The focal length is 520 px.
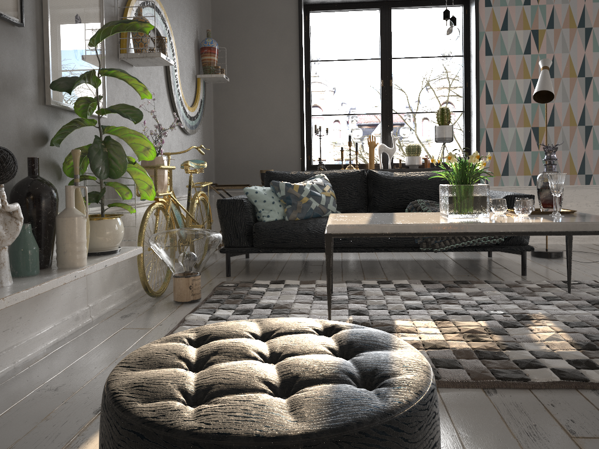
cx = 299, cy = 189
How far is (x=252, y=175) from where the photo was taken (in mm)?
5496

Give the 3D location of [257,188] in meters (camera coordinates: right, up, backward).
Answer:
(-0.33, 0.00, -4.03)

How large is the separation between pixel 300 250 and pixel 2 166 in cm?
232

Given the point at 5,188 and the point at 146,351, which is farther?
the point at 5,188

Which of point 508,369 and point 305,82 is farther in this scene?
point 305,82

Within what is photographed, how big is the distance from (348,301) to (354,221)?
0.58 meters

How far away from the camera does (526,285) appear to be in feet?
10.9

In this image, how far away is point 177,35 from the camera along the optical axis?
435 centimetres

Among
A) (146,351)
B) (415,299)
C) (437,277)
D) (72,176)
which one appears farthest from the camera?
(437,277)

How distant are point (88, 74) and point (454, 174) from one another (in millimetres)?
1918

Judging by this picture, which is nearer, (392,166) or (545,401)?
(545,401)

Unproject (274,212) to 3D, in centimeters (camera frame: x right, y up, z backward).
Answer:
(-19, -18, -396)

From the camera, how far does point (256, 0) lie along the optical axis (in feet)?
17.8

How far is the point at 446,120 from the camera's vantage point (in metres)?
5.27

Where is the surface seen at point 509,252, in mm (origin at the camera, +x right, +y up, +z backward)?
(1527, -459, -3758)

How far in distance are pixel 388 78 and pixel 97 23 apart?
11.2ft

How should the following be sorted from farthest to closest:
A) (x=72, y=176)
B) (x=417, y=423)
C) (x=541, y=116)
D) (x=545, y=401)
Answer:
(x=541, y=116)
(x=72, y=176)
(x=545, y=401)
(x=417, y=423)

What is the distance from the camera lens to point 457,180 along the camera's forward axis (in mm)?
2769

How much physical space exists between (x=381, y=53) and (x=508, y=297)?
10.8ft

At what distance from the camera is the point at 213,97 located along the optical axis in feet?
18.0

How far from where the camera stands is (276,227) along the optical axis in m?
3.80

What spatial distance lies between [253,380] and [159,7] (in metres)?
3.40

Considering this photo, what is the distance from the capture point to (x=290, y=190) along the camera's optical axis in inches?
157
